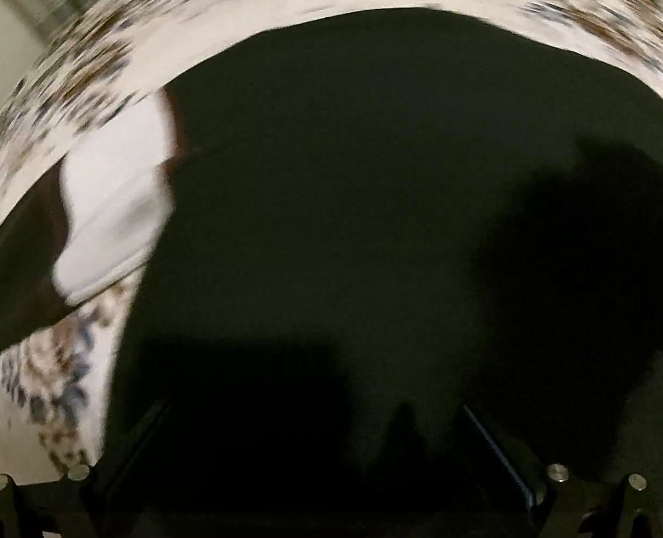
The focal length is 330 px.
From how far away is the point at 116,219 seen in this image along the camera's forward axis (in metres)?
0.199

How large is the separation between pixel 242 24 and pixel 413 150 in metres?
0.257

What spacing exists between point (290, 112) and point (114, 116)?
0.648 feet

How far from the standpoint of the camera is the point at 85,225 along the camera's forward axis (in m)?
0.206

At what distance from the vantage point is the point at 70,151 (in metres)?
0.246

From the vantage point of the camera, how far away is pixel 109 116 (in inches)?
9.92

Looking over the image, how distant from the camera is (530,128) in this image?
0.174m

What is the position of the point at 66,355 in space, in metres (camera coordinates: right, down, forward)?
(-0.184, 0.055, 0.170)

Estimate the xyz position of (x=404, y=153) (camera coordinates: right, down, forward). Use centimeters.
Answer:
(4.1, -6.6, 17.7)

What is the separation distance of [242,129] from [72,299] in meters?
0.169

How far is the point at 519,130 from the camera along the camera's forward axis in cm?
17.4

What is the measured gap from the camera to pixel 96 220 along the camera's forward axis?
0.205 m

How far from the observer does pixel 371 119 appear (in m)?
0.187

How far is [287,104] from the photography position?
20.0cm

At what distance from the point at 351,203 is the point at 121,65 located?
0.366 metres

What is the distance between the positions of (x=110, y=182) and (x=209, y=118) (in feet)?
0.315

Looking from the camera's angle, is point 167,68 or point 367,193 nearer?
point 367,193

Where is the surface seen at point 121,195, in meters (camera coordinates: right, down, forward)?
(-0.153, -0.058, 0.207)

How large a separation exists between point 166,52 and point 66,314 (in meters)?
0.291

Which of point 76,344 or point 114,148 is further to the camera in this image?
point 114,148
